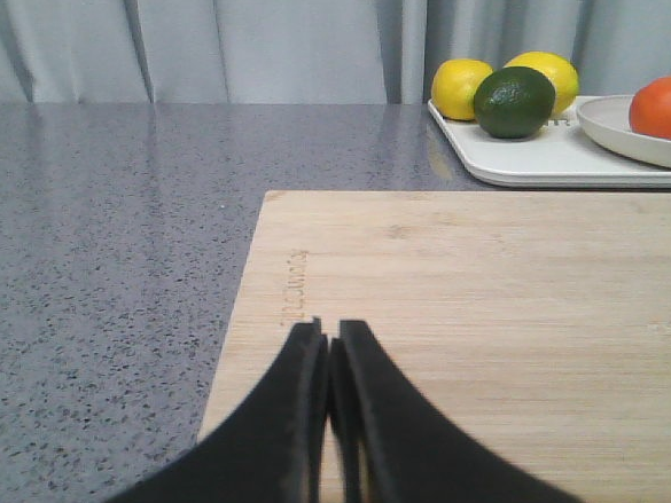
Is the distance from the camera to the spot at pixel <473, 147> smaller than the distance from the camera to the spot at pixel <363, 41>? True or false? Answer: true
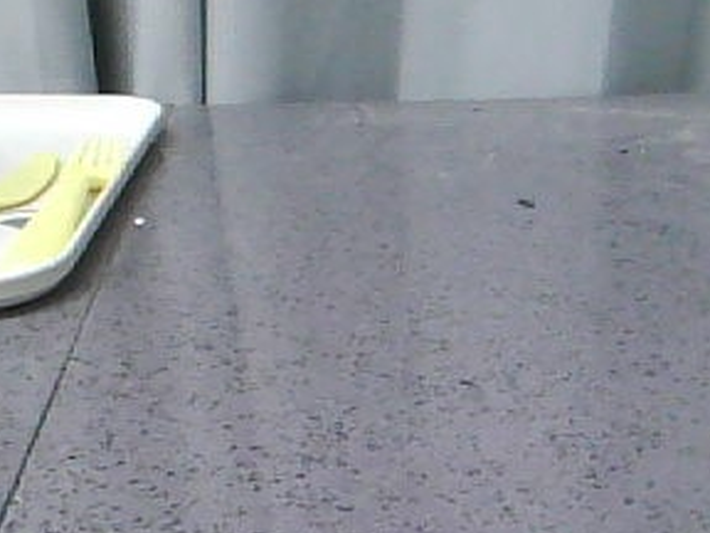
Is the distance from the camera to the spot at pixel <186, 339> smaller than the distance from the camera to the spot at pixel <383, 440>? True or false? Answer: false
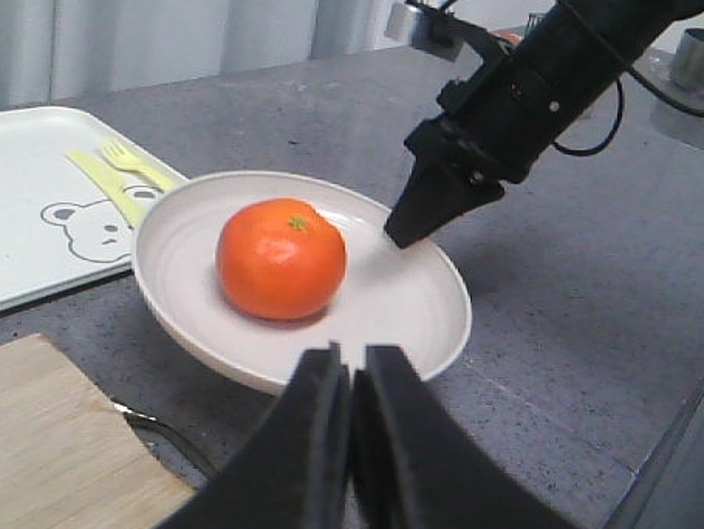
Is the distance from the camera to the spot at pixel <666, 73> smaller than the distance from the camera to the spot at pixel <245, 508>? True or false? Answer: false
